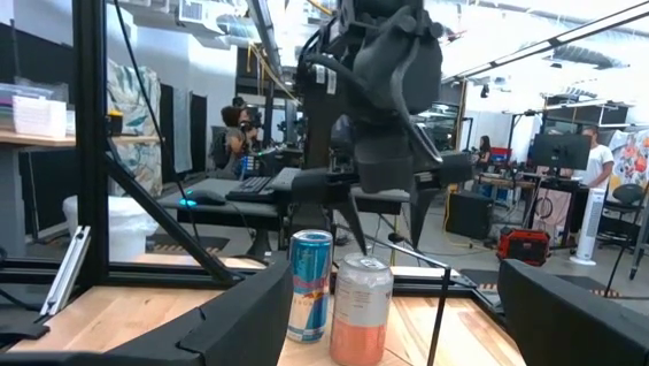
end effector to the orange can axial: 24.7 cm
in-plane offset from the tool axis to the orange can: 1.2 cm left and 16.2 cm down
